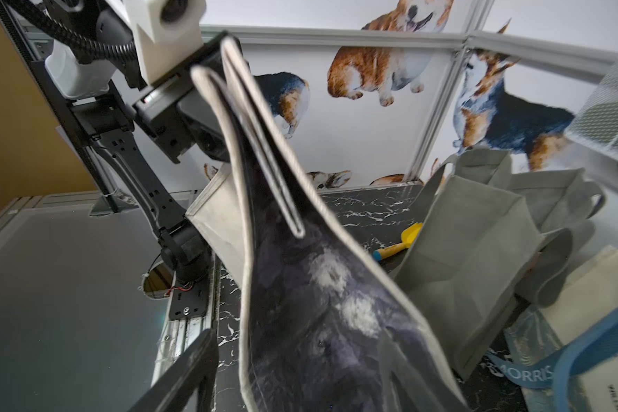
Tell me whether the canvas bag at 484,244 is left or right of the end effector. Tell me briefly.

Right!

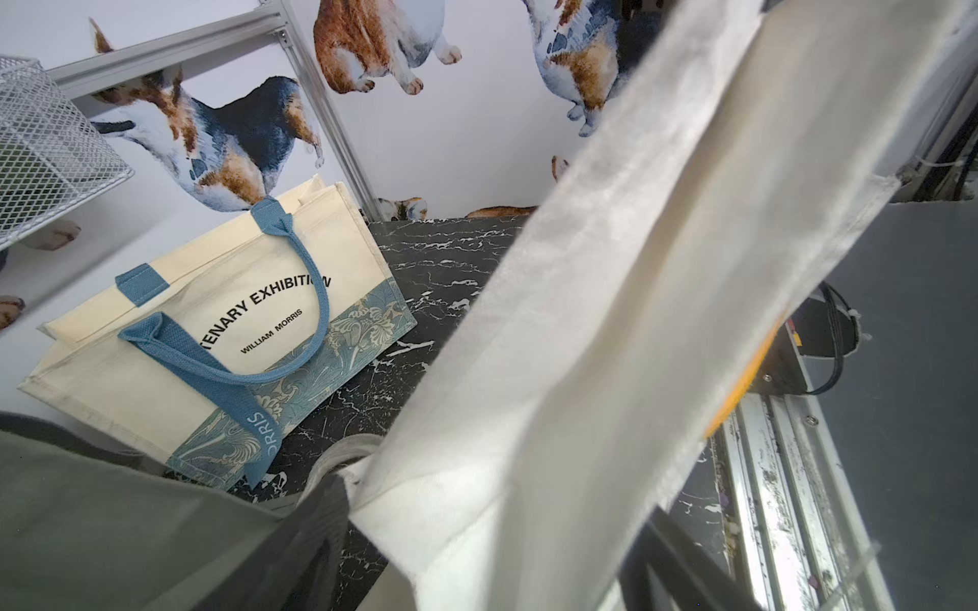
Tell me whether the canvas bag at 239,296 is left or right of the end effector. Tell me briefly.

Left!

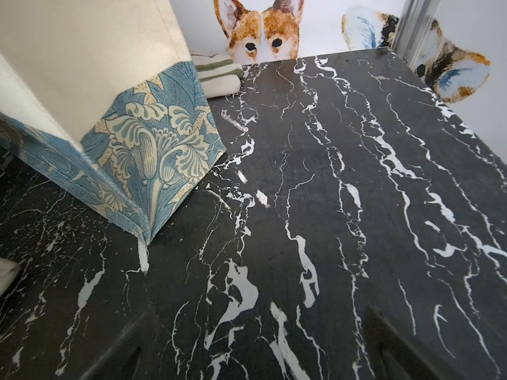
Tell me whether the canvas bag at 84,91 is left or right of the end effector. Tell me briefly.

Left!

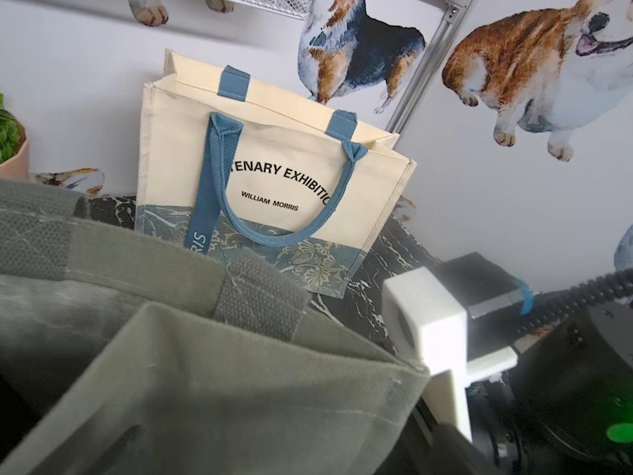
Tell me whether the bag at 247,150 is left or right of the end effector. Tell me briefly.

Left!

